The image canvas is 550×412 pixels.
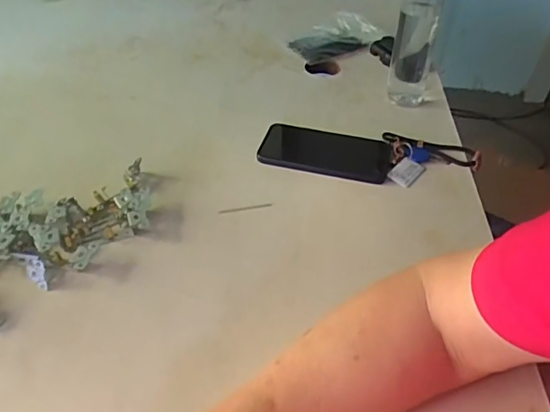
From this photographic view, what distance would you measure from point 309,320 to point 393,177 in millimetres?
237

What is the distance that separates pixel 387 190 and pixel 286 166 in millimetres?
132

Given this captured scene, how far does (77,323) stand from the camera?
45.3cm

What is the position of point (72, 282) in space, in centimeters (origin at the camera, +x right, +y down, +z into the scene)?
(-19.8, 7.6, 48.6)

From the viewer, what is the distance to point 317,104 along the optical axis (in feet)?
2.518

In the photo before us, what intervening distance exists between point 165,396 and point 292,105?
1.676ft

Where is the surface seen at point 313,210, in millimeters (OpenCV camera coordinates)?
(46, 5, 560)

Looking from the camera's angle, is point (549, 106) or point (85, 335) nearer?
point (85, 335)

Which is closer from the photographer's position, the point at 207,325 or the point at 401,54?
the point at 207,325

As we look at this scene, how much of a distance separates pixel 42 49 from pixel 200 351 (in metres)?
0.646

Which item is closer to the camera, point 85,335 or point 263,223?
point 85,335

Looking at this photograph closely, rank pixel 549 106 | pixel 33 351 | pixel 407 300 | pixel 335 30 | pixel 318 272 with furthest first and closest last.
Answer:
pixel 549 106
pixel 335 30
pixel 318 272
pixel 33 351
pixel 407 300

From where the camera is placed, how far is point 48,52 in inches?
32.45

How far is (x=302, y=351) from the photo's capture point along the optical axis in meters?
0.364

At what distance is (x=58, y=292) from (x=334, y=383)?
28.9 centimetres

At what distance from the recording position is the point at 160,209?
55.9 centimetres

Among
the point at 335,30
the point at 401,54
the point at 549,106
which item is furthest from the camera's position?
the point at 549,106

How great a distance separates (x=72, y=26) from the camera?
33.82 inches

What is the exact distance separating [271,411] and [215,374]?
8.1 cm

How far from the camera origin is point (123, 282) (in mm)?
485

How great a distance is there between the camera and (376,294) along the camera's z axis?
15.06 inches

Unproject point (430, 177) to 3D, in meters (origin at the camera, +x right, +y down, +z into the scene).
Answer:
(0.200, -0.036, 0.600)

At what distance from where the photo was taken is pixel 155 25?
0.799 meters
